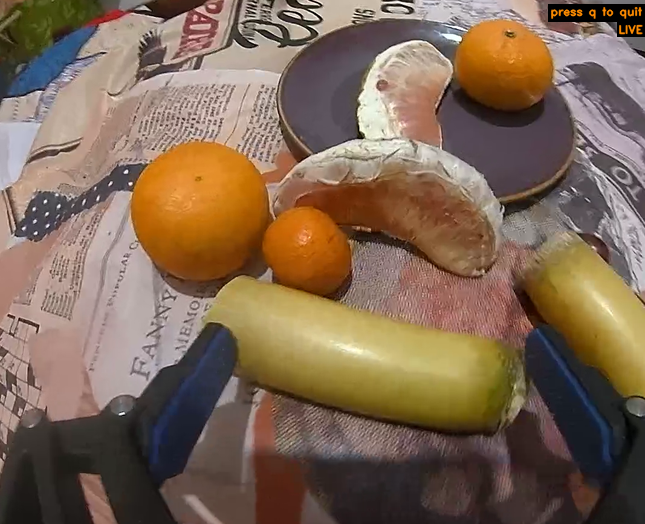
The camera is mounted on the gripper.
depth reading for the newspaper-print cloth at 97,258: 17 centimeters.
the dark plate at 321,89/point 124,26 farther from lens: Point 124,26.
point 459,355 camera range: 11 centimeters.
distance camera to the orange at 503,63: 18 centimeters.
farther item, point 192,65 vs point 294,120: Point 192,65.
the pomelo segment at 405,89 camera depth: 20 centimeters.
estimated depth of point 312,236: 14 centimeters.
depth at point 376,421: 13 centimeters.
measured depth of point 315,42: 24 centimeters.
